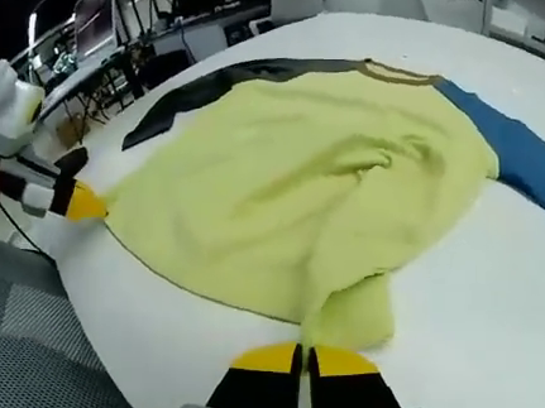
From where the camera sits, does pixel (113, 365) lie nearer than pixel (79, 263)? Yes.
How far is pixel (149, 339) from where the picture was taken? About 149 millimetres.
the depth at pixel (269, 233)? About 184 millimetres.
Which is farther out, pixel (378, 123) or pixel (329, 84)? Pixel (329, 84).
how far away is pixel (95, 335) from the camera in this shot About 157 millimetres.
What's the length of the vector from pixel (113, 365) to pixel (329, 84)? About 385 millimetres.
